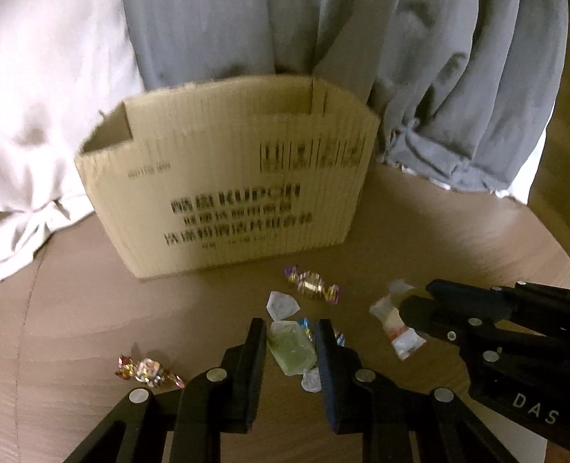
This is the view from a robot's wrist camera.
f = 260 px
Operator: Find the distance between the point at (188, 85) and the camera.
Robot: ~24.5 cm
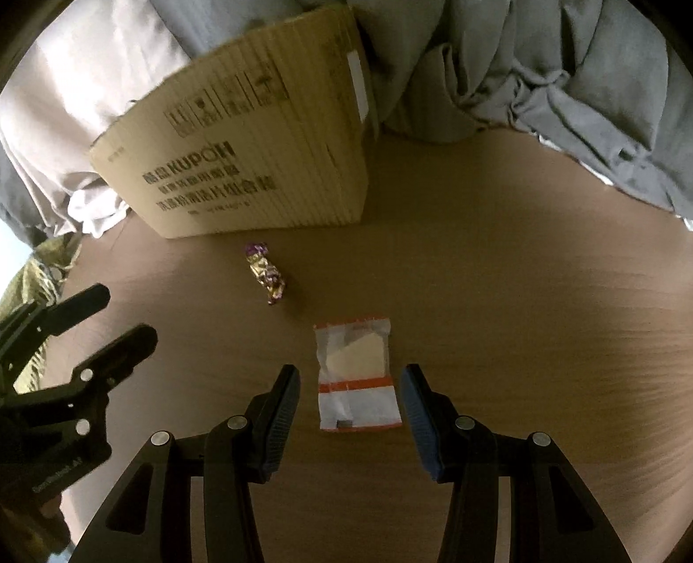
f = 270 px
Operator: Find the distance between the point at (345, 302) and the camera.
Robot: ~16.8 cm
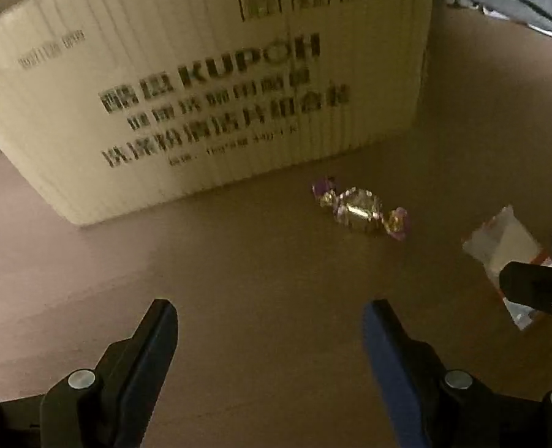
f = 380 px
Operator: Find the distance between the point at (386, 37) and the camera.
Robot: ~15.9 cm
